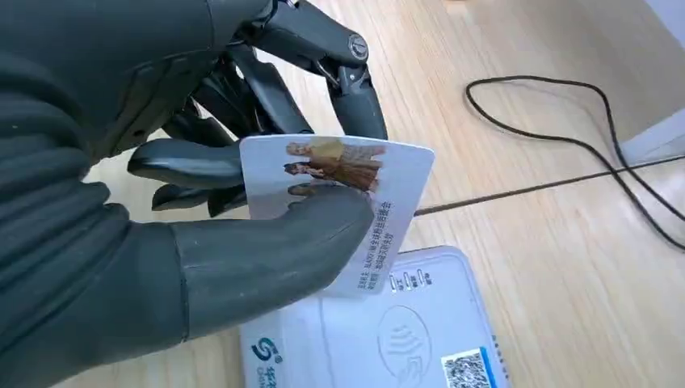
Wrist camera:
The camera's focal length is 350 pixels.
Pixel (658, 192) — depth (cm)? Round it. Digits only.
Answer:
33
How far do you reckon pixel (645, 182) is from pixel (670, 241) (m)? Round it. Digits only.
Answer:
0.06
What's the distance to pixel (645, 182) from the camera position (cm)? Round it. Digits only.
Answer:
33
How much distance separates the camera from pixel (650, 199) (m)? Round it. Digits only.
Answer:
0.32
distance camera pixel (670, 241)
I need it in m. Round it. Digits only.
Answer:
0.31
